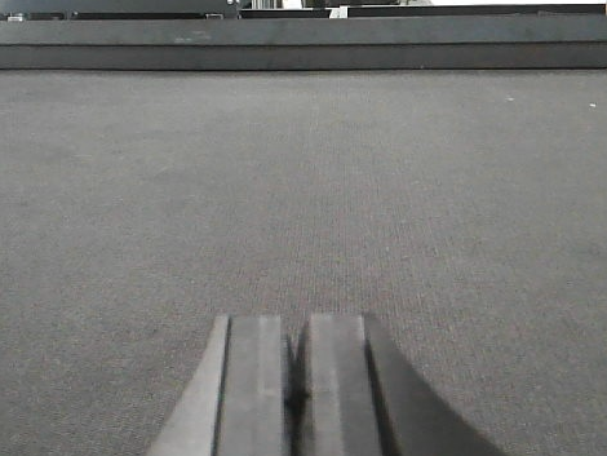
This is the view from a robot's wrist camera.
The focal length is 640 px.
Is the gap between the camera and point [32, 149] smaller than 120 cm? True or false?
true
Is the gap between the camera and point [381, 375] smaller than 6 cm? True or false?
false
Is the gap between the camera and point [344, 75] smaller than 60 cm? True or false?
false
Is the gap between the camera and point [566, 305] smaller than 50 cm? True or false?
true
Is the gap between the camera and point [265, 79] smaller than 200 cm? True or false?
true
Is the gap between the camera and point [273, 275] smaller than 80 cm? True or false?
true
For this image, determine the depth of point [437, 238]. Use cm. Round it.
Approximately 47 cm.
